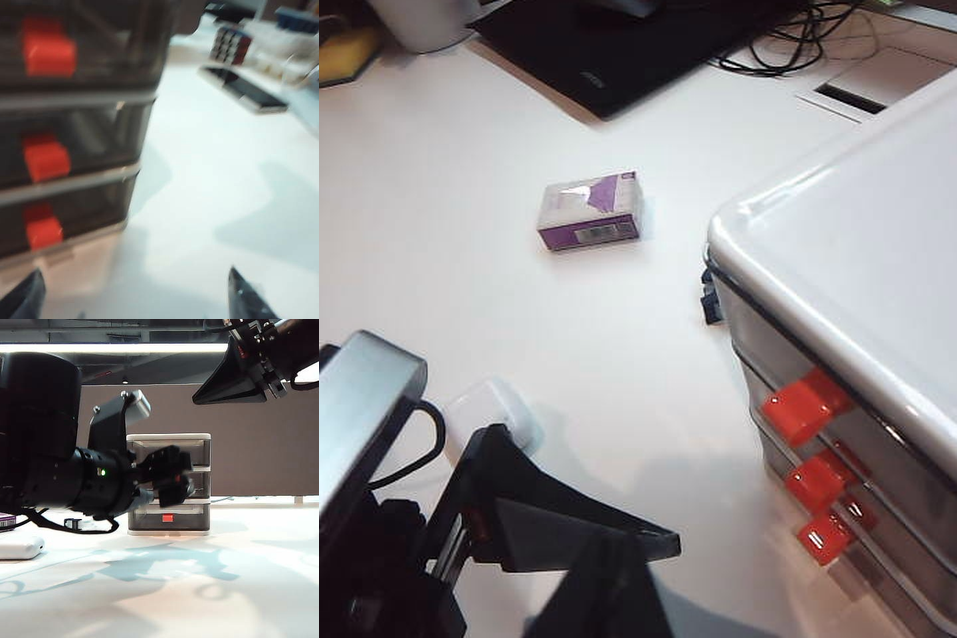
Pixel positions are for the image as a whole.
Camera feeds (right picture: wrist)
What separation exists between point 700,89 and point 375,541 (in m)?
0.516

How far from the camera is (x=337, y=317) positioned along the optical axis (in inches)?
20.15

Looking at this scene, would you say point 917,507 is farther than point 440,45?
No

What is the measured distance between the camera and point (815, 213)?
20.2cm

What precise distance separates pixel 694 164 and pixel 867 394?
39.5 cm

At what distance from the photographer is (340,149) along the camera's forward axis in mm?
726

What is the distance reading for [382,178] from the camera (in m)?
0.652

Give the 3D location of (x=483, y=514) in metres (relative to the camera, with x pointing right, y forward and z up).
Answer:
(-0.060, 0.248, -0.077)

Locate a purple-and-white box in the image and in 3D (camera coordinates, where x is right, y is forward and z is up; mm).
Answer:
(590, 214), at (-35, 466, 78)

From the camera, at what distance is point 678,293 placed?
425mm

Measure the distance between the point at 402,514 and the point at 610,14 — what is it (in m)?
0.658

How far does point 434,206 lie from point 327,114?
341mm

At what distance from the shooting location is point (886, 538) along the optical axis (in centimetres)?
21.2

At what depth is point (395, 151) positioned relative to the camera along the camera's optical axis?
2.263 ft

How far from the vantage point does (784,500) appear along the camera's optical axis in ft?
1.008

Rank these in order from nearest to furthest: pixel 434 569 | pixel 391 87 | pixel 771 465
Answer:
pixel 434 569, pixel 771 465, pixel 391 87

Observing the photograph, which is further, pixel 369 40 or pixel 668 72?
pixel 369 40

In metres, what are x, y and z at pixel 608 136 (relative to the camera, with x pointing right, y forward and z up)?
(-0.028, 0.593, 0.175)
